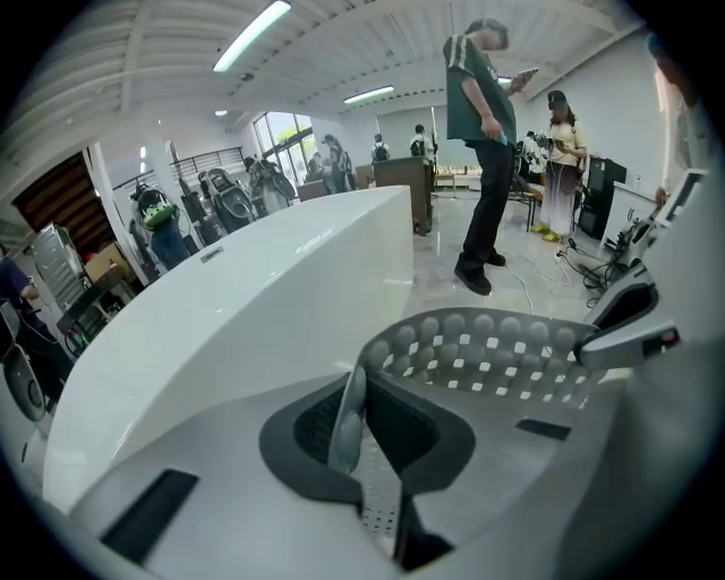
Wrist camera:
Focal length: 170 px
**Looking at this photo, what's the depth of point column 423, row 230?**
Estimated at 1622 mm.

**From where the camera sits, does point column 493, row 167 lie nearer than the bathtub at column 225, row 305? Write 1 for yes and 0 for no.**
0

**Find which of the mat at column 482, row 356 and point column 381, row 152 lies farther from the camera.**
Point column 381, row 152 lies farther out.

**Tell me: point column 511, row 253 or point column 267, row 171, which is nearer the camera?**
I'd say point column 511, row 253.

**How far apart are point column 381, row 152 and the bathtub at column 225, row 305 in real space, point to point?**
Around 5072 mm.

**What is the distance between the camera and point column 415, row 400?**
That's 68 mm.

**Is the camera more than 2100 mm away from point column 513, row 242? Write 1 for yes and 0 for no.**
0

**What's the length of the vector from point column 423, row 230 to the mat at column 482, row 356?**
Roughly 1697 mm.

